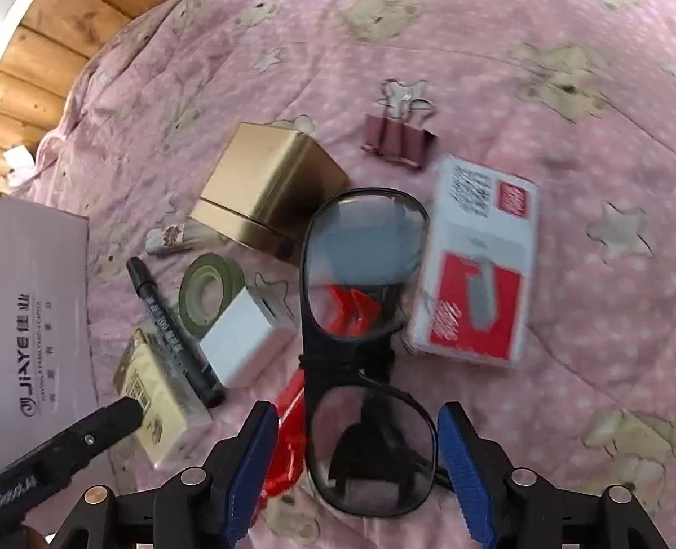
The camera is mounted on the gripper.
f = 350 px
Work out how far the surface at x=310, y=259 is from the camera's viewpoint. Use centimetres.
Estimated at 14 cm.

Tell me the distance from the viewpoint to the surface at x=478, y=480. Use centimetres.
Estimated at 7 cm.

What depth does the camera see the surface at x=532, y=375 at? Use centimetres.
11 cm or so.

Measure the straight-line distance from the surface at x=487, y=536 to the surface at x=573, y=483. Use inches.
approx 3 in

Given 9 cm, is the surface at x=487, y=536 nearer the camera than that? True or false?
true

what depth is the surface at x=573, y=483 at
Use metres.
Its depth is about 0.10 m.

